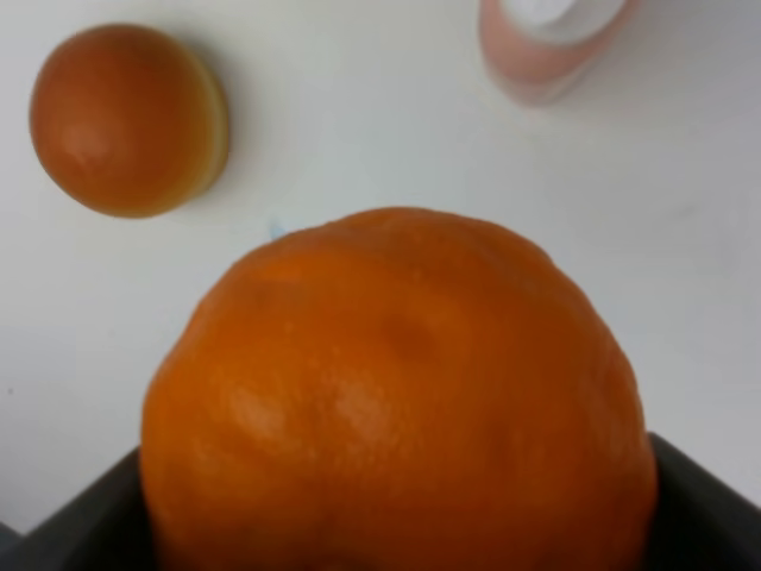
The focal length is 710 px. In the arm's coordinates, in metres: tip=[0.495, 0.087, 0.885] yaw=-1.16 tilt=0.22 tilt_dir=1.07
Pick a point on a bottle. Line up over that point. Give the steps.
Bottle: at (540, 44)
Going straight down, the gripper lands at: (447, 275)
Error right in the image ≈ 0.025 m
Error up in the image ≈ 0.075 m
Image right, in the arm's axes = (cos(yaw), sin(yaw)) = (cos(-1.16), sin(-1.16)) = (0.399, -0.917)
Image up, in the arm's axes = (-sin(yaw), cos(yaw)) = (0.917, 0.399)
Move = error right × image right + error up × image up = 0.025 × (0.399, -0.917) + 0.075 × (0.917, 0.399) = (0.079, 0.007) m
New position = tip + move = (0.495, 0.087) + (0.079, 0.007) = (0.574, 0.094) m
Distance to move = √(0.079² + 0.007²) = 0.079 m
Lined up to begin with (within 0.02 m)? 0.079 ≥ 0.02, so no
